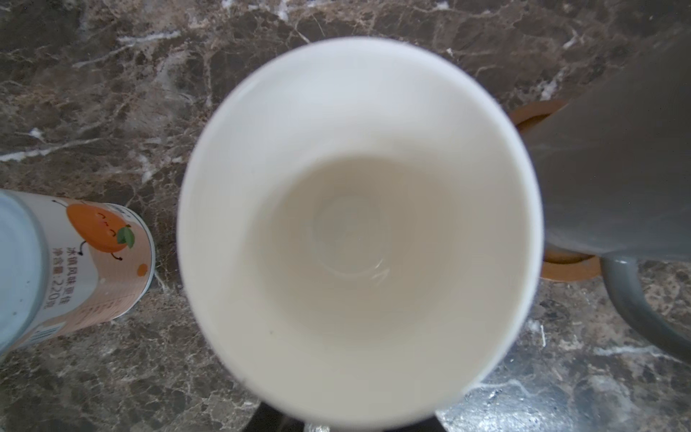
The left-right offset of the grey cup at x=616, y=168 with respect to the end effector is 9.8 cm to the right.
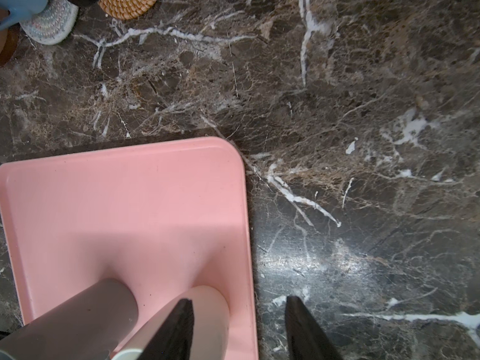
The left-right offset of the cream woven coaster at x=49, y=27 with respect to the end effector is 22.8 cm to the left.
